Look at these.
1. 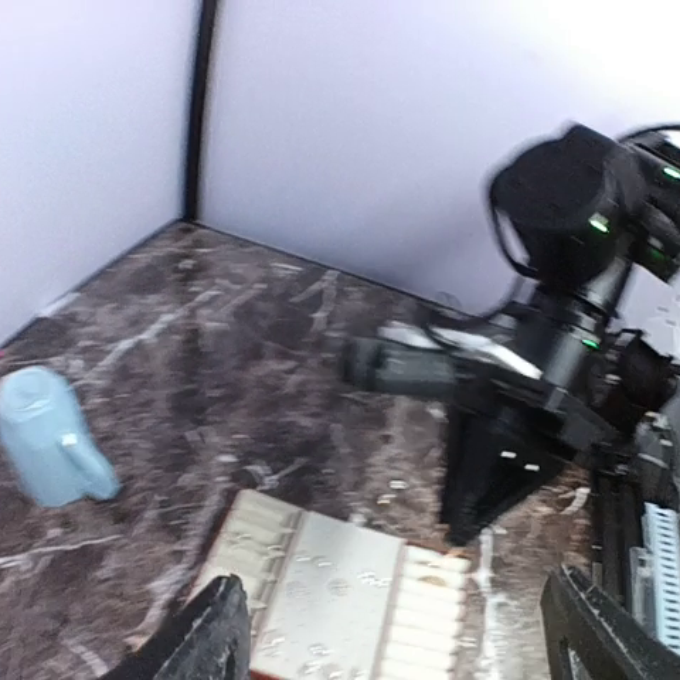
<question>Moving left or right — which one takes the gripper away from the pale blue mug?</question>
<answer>Right</answer>
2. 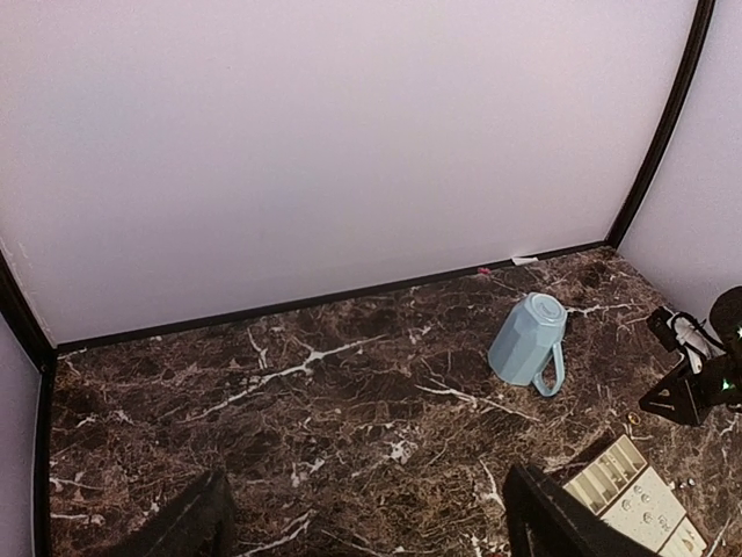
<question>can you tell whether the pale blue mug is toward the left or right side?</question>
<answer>Right</answer>
